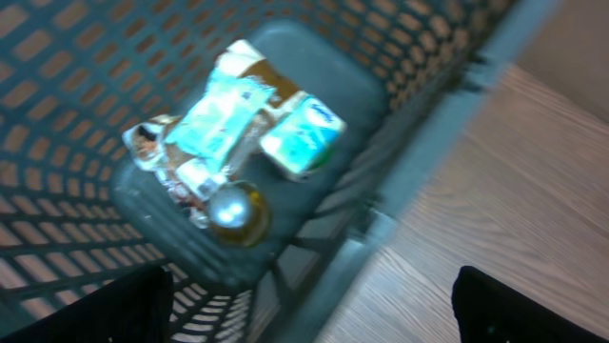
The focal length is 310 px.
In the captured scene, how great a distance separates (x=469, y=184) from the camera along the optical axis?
0.45 metres

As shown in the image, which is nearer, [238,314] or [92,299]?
[92,299]

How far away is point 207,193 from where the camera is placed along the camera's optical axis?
14.42 inches

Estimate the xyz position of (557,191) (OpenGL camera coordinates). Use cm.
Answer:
(37.6, -2.8, -45.7)

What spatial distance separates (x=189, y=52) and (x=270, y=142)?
0.17m

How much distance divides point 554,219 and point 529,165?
0.09 meters

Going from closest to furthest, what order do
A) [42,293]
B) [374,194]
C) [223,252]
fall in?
[374,194]
[42,293]
[223,252]

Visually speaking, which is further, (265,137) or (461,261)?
(461,261)

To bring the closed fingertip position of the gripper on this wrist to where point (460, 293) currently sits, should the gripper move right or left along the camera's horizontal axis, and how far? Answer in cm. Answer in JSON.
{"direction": "right", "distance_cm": 4.6}

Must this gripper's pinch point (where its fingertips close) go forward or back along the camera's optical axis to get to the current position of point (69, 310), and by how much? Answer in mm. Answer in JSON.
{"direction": "back", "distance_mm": 29}

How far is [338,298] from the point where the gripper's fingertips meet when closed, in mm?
53

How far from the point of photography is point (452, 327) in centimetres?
39.9

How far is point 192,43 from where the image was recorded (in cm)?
36.9

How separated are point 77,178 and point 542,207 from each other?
606mm

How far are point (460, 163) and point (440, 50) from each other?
20.4cm

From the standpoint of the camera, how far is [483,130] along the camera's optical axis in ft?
1.56

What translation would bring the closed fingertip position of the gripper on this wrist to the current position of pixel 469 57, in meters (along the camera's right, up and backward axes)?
(0.103, 0.105, -0.095)

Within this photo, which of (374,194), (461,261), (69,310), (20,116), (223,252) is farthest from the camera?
(461,261)

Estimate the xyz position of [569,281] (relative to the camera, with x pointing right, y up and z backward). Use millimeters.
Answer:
(366, -151, -424)

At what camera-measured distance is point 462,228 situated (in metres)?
0.43

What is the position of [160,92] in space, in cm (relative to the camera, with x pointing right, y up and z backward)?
(-17.6, 9.6, -37.3)

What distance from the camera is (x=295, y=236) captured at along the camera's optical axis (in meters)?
0.37

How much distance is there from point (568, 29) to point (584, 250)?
314mm

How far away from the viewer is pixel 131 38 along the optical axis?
298 millimetres

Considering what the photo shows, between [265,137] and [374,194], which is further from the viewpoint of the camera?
[265,137]

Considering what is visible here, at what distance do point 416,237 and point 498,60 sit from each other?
0.983 ft

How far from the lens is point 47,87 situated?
10.23 inches
